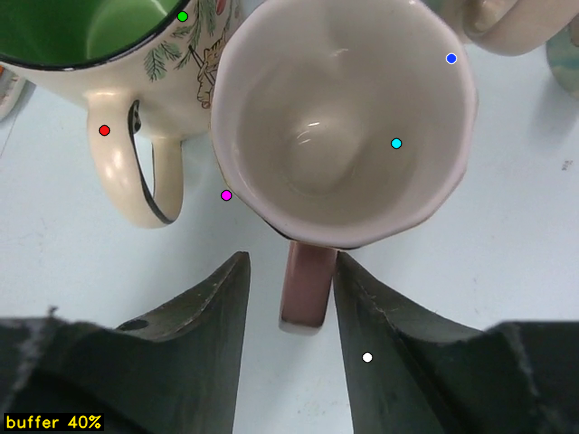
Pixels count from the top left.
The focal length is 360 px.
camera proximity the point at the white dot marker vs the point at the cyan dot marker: The point at the white dot marker.
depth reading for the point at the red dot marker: 125 mm.
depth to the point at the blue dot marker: 99 mm.
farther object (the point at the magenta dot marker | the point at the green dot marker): The point at the magenta dot marker.
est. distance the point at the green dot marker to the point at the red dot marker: 48 mm.
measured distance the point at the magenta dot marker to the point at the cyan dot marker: 123 mm.
